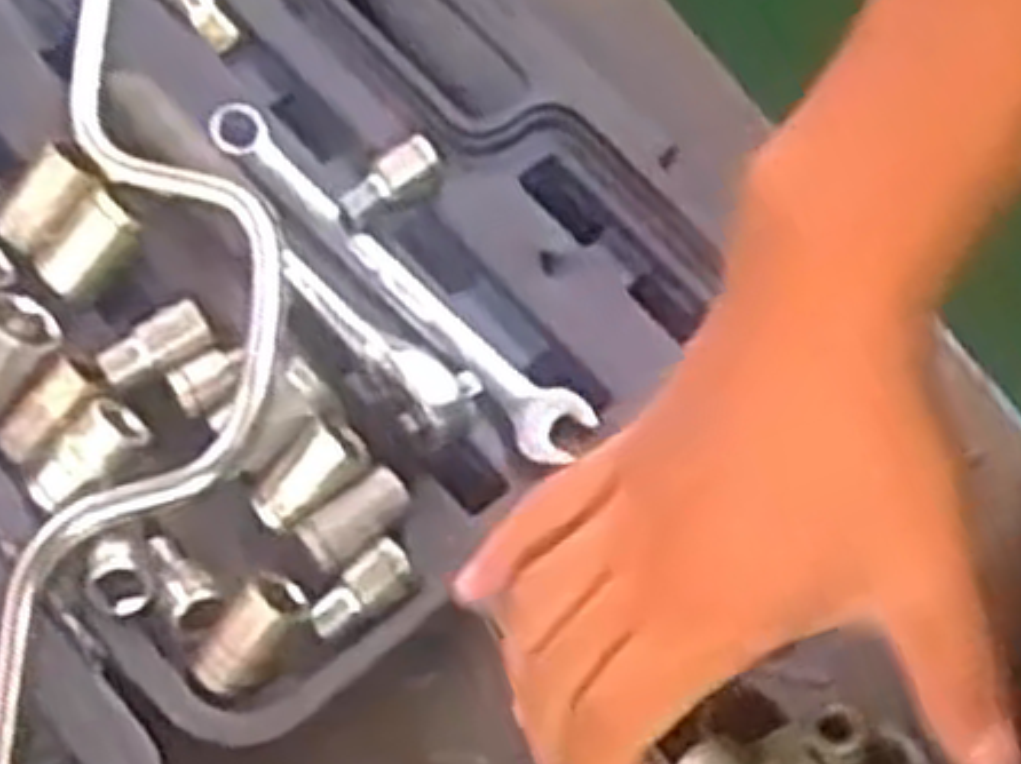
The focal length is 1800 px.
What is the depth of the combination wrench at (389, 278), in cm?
66.8
